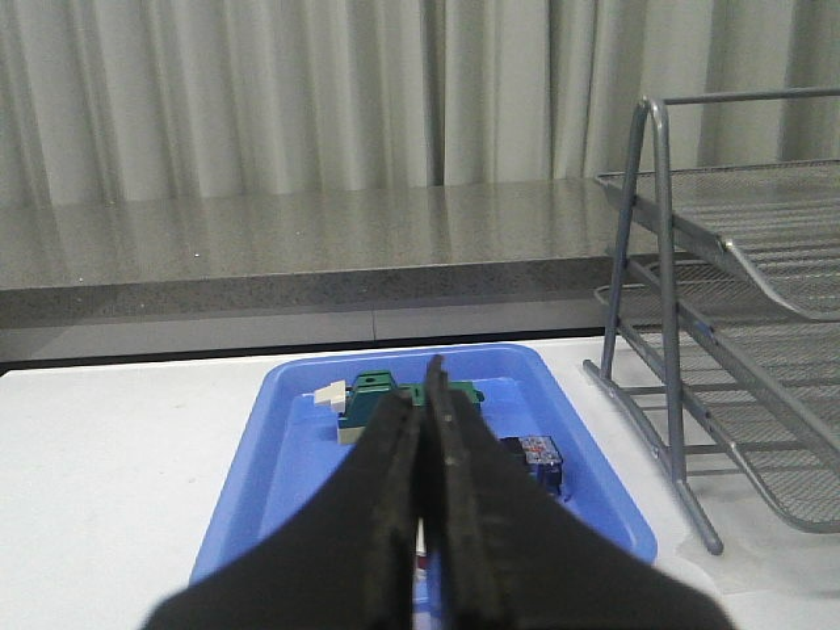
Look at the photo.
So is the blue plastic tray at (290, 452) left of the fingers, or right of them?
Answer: Left.
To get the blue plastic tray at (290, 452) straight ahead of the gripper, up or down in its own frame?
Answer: Down.
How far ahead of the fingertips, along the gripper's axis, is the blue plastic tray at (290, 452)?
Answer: 35.1cm.
